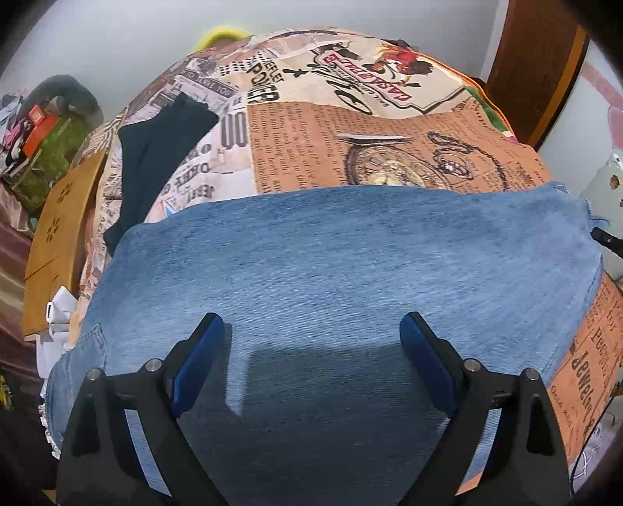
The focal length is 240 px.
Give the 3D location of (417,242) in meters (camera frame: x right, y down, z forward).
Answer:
(0.077, -0.006, 0.164)

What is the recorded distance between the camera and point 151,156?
0.32 meters

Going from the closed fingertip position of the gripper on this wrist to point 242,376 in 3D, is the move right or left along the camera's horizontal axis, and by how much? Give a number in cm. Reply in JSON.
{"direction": "left", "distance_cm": 3.5}

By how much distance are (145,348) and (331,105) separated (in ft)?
1.11

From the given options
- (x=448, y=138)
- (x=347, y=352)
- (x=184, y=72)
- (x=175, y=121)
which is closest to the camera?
(x=347, y=352)

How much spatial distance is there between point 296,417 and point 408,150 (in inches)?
12.47

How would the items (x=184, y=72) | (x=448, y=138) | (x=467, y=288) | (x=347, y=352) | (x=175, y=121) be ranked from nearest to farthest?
(x=347, y=352) → (x=467, y=288) → (x=448, y=138) → (x=175, y=121) → (x=184, y=72)

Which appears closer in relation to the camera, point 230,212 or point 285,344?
point 285,344

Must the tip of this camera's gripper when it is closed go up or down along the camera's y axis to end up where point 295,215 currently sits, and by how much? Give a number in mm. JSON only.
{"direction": "up", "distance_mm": 60}

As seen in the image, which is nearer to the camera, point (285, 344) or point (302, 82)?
point (285, 344)

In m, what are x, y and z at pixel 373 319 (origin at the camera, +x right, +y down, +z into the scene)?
(0.033, 0.037, 0.120)

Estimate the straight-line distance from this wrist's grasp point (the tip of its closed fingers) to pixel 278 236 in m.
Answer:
0.06

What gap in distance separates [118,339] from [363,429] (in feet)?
0.55

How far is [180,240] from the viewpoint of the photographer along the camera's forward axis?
16.0 cm

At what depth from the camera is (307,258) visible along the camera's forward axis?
0.15 m

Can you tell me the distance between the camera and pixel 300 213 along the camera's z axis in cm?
17.0

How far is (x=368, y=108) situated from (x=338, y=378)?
0.36 m

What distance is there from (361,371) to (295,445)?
50 mm

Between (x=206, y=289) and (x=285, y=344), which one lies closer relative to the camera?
(x=285, y=344)

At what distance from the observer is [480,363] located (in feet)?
0.21

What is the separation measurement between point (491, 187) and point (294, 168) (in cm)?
24.0

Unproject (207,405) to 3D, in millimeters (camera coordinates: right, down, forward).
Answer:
(-55, 81, 97)

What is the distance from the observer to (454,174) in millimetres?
251

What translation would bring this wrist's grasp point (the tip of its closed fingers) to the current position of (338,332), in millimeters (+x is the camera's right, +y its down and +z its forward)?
(14, 7, -14)

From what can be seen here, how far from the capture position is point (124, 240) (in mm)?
166

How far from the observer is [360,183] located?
0.762ft

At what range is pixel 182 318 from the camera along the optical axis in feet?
0.41
